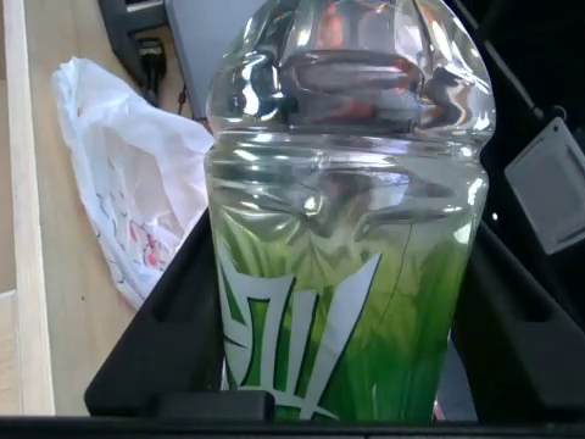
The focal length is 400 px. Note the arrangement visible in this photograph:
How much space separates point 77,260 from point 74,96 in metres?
0.160

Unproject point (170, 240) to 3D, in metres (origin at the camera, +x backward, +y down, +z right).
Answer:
(-0.635, 0.033, -0.189)

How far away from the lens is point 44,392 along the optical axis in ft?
0.875

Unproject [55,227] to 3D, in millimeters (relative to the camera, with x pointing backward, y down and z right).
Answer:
(-336, 6, -193)

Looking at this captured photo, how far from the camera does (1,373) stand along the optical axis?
0.878 feet

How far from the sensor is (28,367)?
0.877 ft

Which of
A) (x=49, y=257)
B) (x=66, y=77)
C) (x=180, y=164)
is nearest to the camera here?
(x=49, y=257)

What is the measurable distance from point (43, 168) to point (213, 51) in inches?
22.80

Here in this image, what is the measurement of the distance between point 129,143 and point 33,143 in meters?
0.219

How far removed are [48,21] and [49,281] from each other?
340mm

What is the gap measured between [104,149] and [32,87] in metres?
0.121

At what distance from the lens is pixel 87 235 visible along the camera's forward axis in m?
0.386

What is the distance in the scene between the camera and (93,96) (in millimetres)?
431

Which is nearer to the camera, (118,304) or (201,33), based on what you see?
(118,304)

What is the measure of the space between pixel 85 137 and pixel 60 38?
182 millimetres

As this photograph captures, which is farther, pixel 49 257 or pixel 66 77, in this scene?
pixel 66 77

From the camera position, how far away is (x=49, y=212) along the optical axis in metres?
0.334

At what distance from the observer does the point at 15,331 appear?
27.8 centimetres

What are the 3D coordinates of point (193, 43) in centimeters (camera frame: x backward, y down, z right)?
(-82.9, -36.0, -20.1)

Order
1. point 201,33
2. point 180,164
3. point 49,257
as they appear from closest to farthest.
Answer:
1. point 49,257
2. point 180,164
3. point 201,33

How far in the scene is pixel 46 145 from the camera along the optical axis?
358mm

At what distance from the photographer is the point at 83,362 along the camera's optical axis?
0.314 metres

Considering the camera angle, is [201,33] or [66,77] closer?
[66,77]
